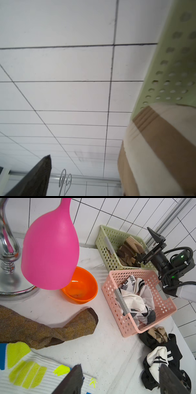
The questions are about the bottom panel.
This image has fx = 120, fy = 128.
Report fingertip-to-brown sock at (20, 324) range. Give it in cm. Round it. -> ~24 cm
